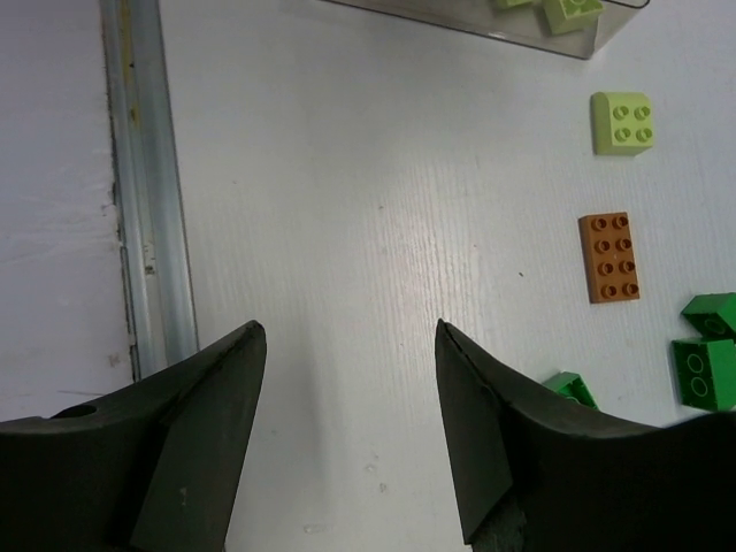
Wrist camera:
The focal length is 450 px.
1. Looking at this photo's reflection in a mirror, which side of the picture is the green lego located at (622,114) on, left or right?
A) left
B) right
A
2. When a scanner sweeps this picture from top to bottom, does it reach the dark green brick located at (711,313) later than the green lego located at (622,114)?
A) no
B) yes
B
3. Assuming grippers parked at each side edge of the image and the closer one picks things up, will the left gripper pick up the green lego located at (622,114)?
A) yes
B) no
B
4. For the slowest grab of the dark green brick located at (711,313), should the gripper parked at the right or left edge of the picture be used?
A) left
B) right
A
